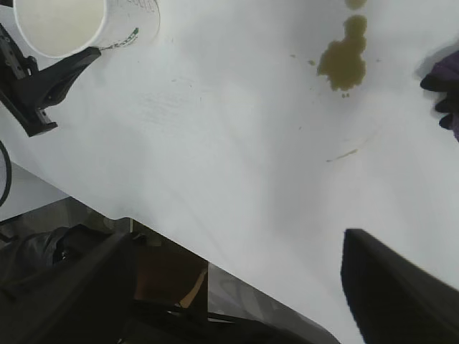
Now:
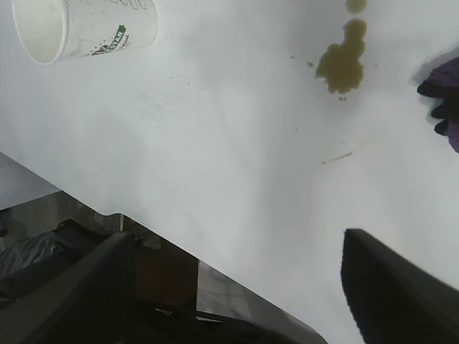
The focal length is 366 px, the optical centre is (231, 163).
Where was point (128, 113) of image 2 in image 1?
[132, 118]
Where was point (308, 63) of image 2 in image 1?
[309, 61]
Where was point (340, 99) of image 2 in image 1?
[343, 96]
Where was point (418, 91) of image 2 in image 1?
[421, 85]
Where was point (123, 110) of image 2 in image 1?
[128, 115]
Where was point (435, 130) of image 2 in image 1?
[440, 124]
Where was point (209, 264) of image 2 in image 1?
[217, 265]
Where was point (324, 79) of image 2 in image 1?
[326, 76]
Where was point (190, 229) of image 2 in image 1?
[198, 231]
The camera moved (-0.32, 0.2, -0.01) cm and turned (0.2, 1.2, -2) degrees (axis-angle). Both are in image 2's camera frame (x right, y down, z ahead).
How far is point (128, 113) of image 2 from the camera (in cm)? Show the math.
Same point in image 1: (132, 118)
Lens distortion: small
Without the rotation = (132, 118) rotated by (-0.2, -1.2, 2) degrees = (125, 115)
Parallax in x = 125 − 128 = -3 px, too small to triangulate
Depth ≈ 45.2 cm
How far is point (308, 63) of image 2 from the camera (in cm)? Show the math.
Same point in image 1: (309, 61)
Lens distortion: small
Without the rotation = (309, 61) rotated by (-0.2, -1.2, 2) degrees = (304, 65)
Parallax in x = 304 − 308 = -4 px, too small to triangulate
Depth ≈ 30.5 cm
